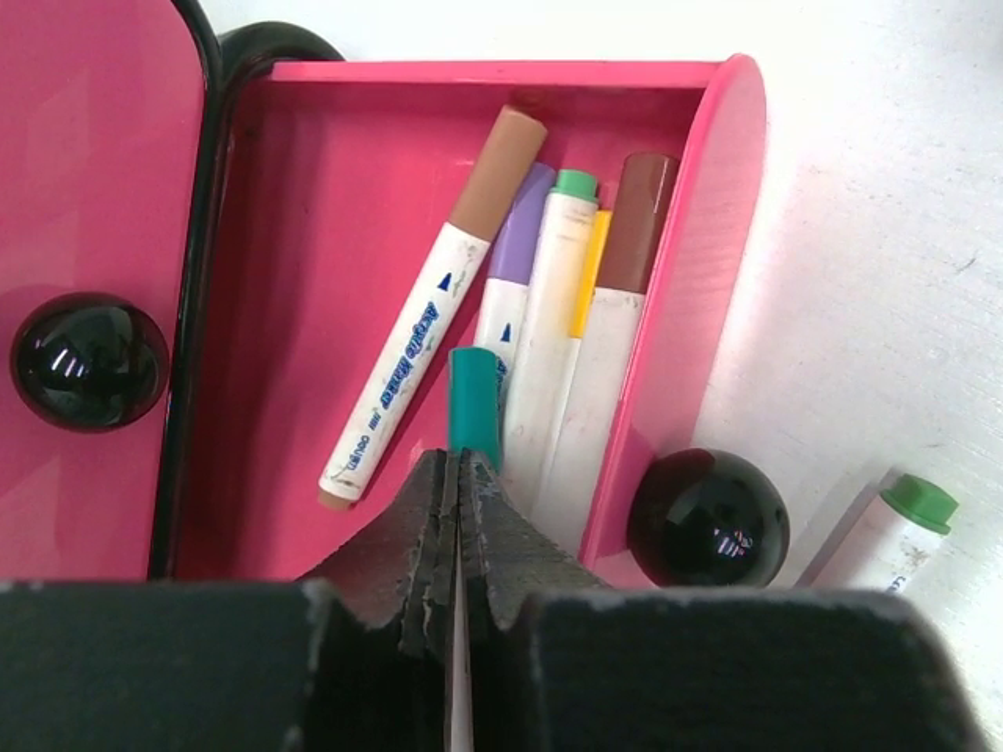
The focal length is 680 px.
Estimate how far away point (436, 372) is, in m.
0.17
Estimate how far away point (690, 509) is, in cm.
12.2
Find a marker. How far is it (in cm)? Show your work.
Position in the image: (450, 267)
Opposite edges: (328, 505), (527, 116)
Apparent size = sqrt((527 - 328)**2 + (505 - 116)**2) = 437 px
Physical size ~ 10.8 cm
Distance = focal length * physical size / apparent size = 680 * 10.8 / 437 = 16.8 cm
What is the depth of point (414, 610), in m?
0.07
